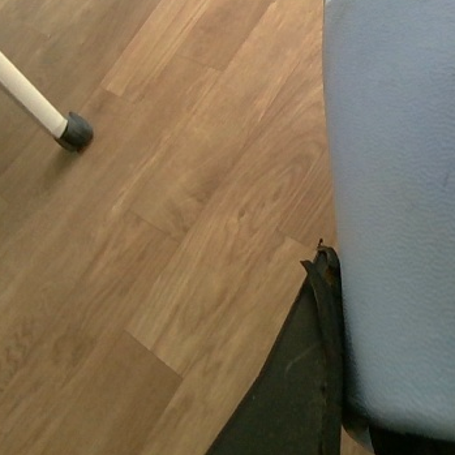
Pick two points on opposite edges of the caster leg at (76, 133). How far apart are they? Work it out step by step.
Actual size ~ 5.3 cm
Edge pixels: (68, 150), (84, 119)
Size in the image = sqrt((84 - 68)**2 + (150 - 119)**2) = 35 px
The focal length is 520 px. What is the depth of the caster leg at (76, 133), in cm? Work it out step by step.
Depth = focal length * actual size / size in the image = 520 * 5.3 / 35 = 78.7 cm
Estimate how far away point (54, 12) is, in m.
1.02
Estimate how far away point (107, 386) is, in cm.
62.8
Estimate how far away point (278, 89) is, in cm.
72.8
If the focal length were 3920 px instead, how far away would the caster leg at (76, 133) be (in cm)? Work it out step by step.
Depth = focal length * actual size / size in the image = 3920 * 5.3 / 35 = 593.6 cm
